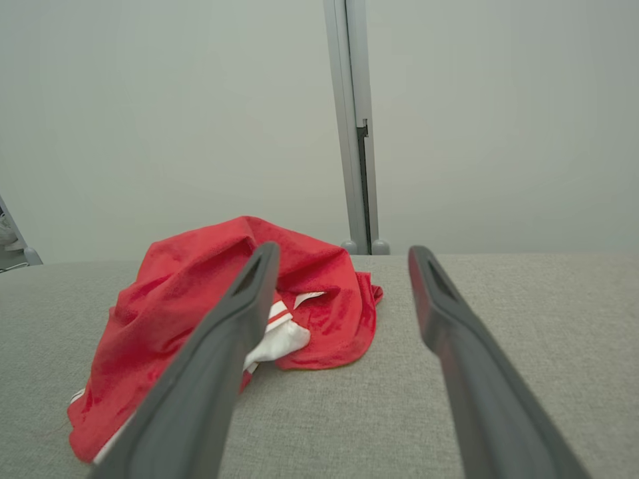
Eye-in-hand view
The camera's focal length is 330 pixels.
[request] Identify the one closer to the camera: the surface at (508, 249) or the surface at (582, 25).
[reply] The surface at (582, 25).
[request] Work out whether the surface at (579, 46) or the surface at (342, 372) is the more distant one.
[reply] I think the surface at (579, 46).
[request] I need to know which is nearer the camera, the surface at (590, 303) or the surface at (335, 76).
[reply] The surface at (590, 303) is nearer.
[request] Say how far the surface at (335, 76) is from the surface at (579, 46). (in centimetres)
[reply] That's roughly 39.8 cm.
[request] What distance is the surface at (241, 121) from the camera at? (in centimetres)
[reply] It's roughly 66.8 cm from the lens.
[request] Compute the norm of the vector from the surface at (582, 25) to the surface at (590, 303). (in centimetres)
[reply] It's about 45.7 cm.
